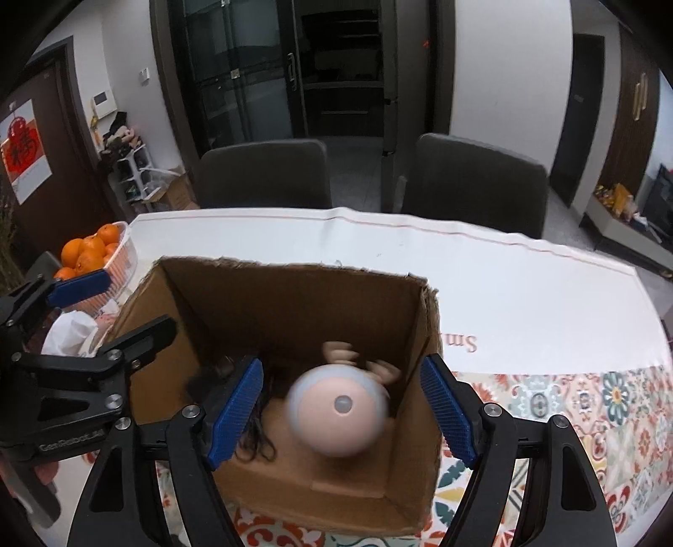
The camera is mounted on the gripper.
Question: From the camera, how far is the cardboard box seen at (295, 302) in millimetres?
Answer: About 197 mm from the camera.

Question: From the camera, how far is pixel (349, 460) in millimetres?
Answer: About 206 mm from the camera.

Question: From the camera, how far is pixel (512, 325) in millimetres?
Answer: About 293 mm from the camera.

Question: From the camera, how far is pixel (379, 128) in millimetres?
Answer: About 2590 mm from the camera.

